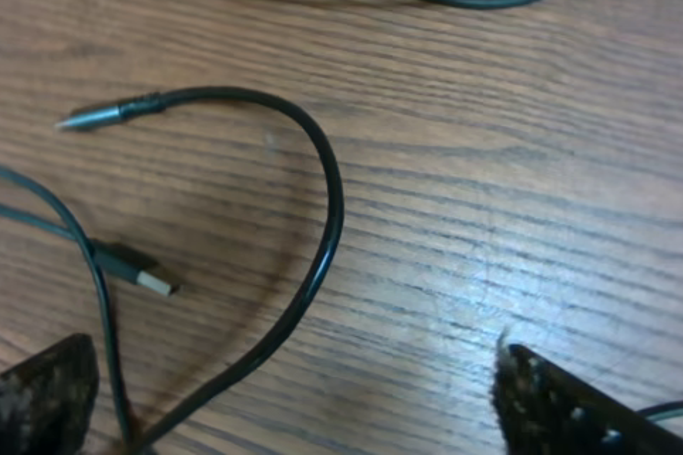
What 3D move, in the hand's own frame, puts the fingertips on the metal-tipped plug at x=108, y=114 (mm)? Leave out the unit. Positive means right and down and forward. -80, -21, 116
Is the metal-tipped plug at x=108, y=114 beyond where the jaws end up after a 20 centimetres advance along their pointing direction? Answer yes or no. no
